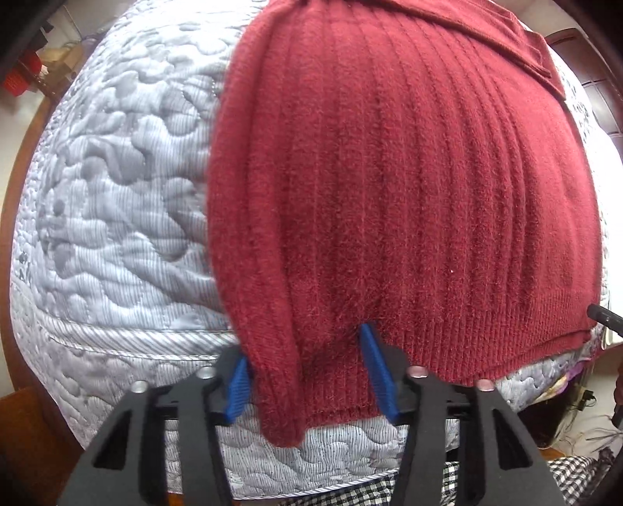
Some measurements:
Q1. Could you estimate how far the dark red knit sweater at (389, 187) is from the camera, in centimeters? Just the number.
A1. 11

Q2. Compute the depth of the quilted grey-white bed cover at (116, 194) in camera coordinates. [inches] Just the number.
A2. 4

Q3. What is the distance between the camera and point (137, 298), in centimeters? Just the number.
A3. 10

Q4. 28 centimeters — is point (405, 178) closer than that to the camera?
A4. Yes

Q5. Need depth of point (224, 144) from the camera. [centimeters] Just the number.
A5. 10

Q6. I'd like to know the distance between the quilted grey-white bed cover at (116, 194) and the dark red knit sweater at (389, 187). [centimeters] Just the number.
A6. 15

